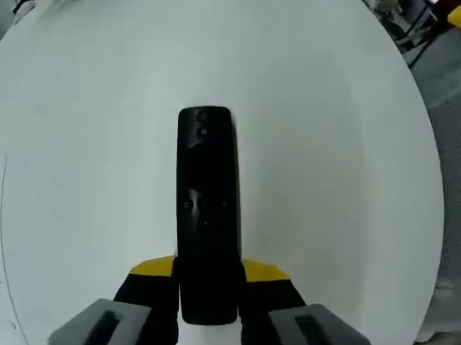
With the gripper opened to 2.3 inches, will the black remote control near (205, 202) fit between the fingers? True or false? True
Camera-to-black remote control near (205, 202) range? [inches] 4.5 inches
Please tell me the depth of the white table near (69, 126) as seen from the camera. [inches] 6.1 inches
